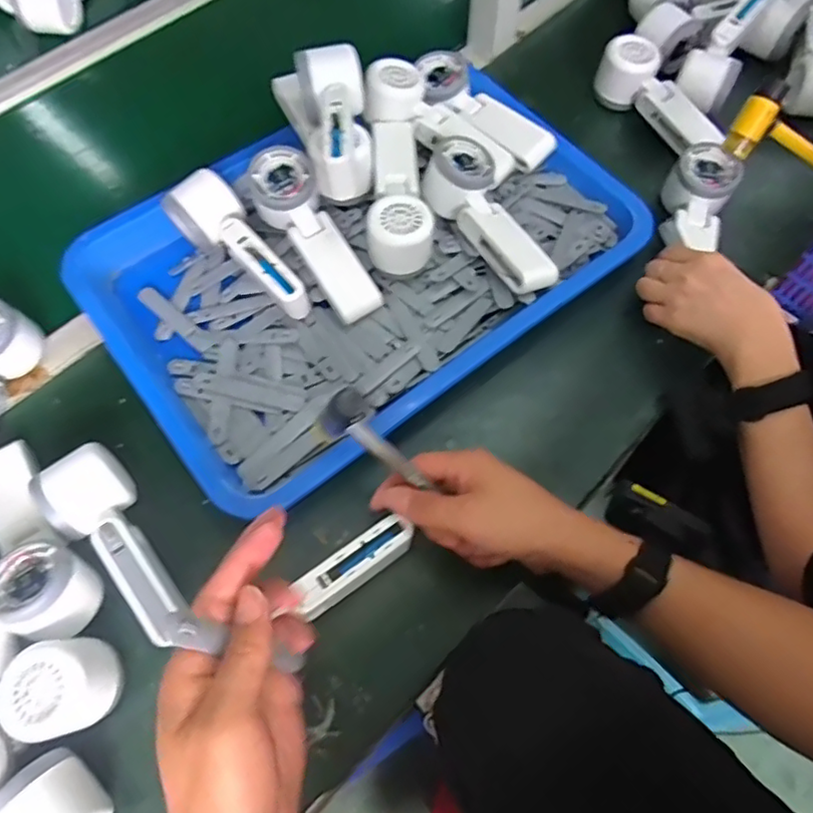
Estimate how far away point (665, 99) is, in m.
0.61
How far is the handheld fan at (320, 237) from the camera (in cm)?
54.7
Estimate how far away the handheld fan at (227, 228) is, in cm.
53.8
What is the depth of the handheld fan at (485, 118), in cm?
61.3
